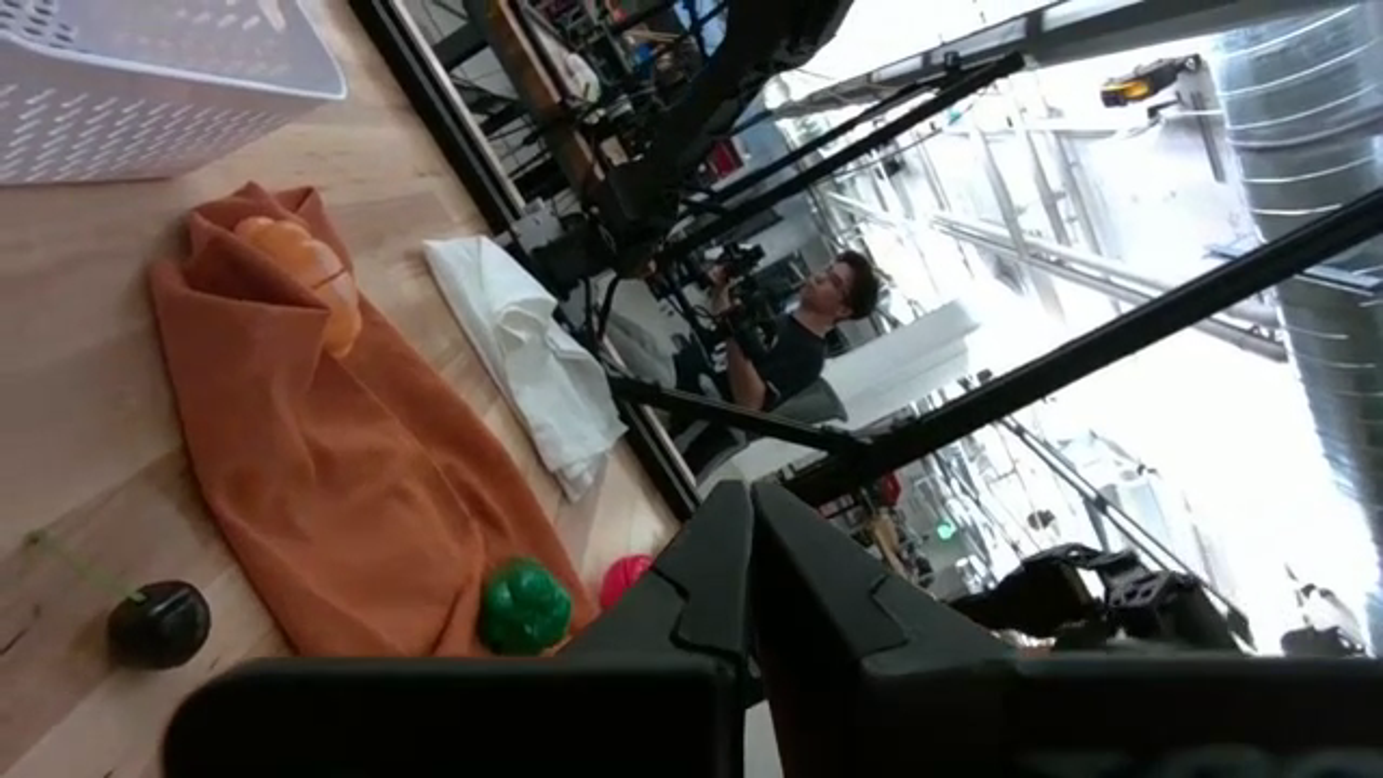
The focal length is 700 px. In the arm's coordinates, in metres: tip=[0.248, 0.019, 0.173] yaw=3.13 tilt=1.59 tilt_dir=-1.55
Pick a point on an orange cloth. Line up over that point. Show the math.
Orange cloth: pixel (368, 493)
Going straight down, the gripper lands: below the picture
Gap right in the picture ≈ -0.002 m
Gap up in the picture ≈ 0.197 m
Picture right, in the arm's axes = (cos(yaw), sin(yaw)) = (cos(3.13), sin(3.13)) = (-1.000, 0.012)
Picture up, in the arm's axes = (-sin(yaw), cos(yaw)) = (-0.012, -1.000)
Move = gap right × picture right + gap up × picture up = -0.002 × (-1.000, 0.012) + 0.197 × (-0.012, -1.000) = (0.000, -0.197) m
Goal = tip + move = (0.248, 0.019) + (0.000, -0.197) = (0.248, -0.178) m
Length of the move = √(0.000² + (-0.197)²) = 0.197 m
Lined up before moving (within 0.02 m)? 0.197 ≥ 0.02, so no
